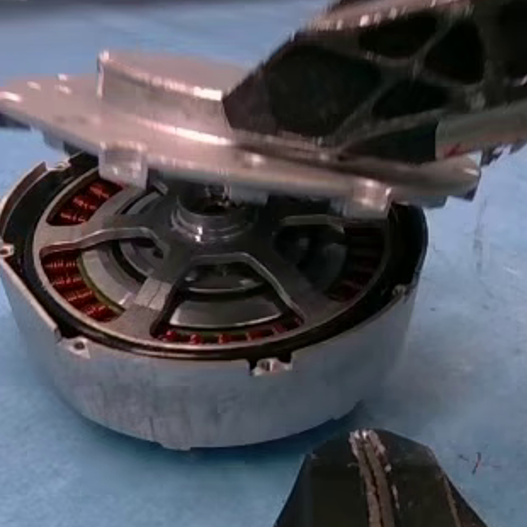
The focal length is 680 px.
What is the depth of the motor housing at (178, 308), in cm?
13.1
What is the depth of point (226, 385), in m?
0.121
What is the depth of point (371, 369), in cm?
12.9
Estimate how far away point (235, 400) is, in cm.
12.4
